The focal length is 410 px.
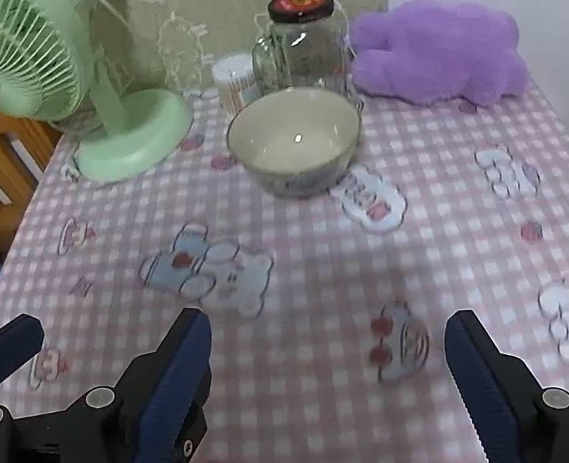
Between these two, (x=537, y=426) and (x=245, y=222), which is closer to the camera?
(x=537, y=426)

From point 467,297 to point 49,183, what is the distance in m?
0.533

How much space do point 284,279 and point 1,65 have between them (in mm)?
332

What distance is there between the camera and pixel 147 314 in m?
0.357

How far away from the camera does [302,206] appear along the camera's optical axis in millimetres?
399

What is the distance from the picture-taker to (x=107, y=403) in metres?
0.080

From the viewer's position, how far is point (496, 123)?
42.4 centimetres

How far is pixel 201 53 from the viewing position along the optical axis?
20.66 inches

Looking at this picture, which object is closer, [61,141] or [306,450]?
[306,450]

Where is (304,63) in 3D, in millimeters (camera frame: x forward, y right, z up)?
(415, 19, 182)

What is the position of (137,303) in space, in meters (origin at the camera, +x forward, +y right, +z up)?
(0.366, -0.140, -0.069)

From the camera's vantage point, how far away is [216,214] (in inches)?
16.21

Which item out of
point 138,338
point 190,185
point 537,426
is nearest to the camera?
point 537,426

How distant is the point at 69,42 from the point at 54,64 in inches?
1.13

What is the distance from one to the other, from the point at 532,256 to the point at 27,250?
558mm

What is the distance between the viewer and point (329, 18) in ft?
1.260

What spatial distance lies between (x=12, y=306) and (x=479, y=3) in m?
0.695

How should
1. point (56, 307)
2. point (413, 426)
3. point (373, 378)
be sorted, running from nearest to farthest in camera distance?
1. point (413, 426)
2. point (373, 378)
3. point (56, 307)

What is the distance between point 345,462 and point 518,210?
28.0 centimetres

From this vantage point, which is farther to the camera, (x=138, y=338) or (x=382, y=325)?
(x=138, y=338)

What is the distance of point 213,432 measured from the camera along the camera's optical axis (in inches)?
11.22

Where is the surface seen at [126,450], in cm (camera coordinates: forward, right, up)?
(7.2, -3.4, -4.6)

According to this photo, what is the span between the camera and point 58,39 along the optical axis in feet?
0.933
